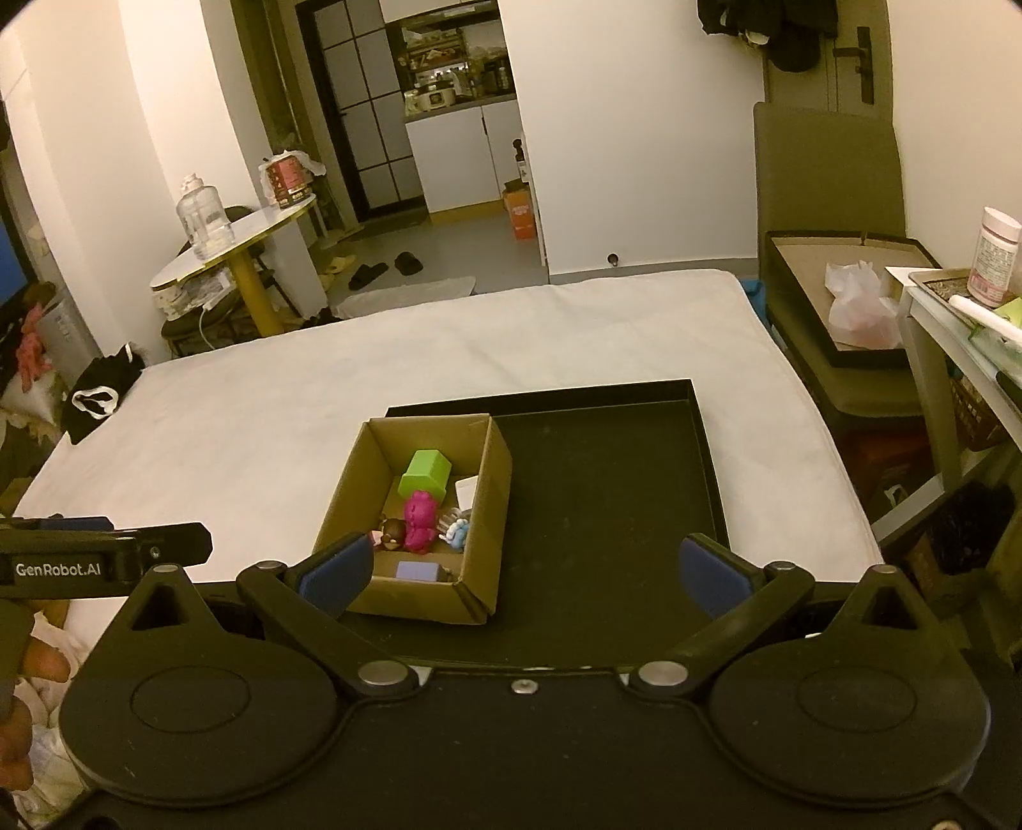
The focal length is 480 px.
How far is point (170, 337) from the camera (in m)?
1.416
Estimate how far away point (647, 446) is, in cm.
52.2
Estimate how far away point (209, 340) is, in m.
1.392
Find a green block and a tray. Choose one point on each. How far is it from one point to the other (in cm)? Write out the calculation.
Green block: at (425, 472), depth: about 48.0 cm
Tray: at (607, 486), depth: about 49.4 cm
Offset across the image: about 18.9 cm
Depth offset = 49.4 - 48.0 = 1.4 cm
Total distance = sqrt(offset across the image^2 + depth offset^2) = sqrt(18.9^2 + 1.4^2) = 19.0 cm
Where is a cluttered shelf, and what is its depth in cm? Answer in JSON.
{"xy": [924, 301], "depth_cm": 29.3}
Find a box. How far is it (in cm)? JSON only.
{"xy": [495, 486], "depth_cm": 44.6}
